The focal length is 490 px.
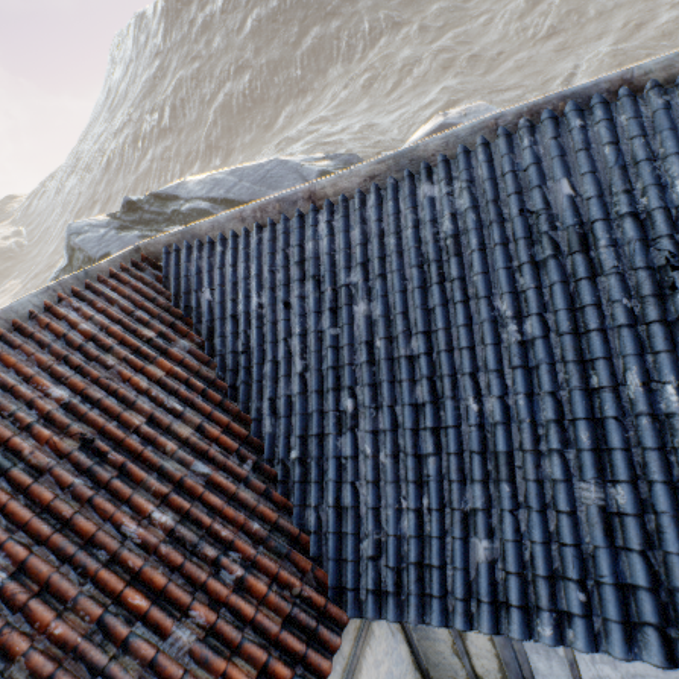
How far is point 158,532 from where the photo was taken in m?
4.03

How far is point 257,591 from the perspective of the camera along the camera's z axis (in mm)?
3974

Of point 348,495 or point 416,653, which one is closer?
point 348,495

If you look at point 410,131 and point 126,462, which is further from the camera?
point 410,131

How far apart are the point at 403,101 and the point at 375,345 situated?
5866 cm

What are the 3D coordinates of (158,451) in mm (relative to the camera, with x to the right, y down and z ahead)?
(-1646, 995, 4525)

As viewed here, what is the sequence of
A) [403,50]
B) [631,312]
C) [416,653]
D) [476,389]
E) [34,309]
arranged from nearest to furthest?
[631,312], [476,389], [34,309], [416,653], [403,50]

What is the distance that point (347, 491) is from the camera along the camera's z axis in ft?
14.2

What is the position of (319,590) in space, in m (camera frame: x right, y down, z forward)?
(-0.17, 2.01, 4.21)

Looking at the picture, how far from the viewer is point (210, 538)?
13.6ft

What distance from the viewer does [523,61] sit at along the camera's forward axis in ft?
162

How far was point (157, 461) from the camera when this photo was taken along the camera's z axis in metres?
4.39

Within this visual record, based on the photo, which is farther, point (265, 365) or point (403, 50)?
point (403, 50)

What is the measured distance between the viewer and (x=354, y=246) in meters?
4.77

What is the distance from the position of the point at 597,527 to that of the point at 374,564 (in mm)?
1670

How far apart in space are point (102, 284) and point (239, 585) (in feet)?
12.2

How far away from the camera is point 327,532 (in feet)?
14.3

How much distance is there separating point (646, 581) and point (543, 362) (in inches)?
56.3

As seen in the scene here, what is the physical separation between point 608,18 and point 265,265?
6064 centimetres

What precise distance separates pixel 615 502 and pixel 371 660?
2.68 meters

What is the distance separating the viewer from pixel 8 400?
4.31 metres

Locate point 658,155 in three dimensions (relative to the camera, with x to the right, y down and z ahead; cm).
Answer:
(235, -137, 350)

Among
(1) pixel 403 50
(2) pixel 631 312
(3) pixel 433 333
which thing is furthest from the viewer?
(1) pixel 403 50
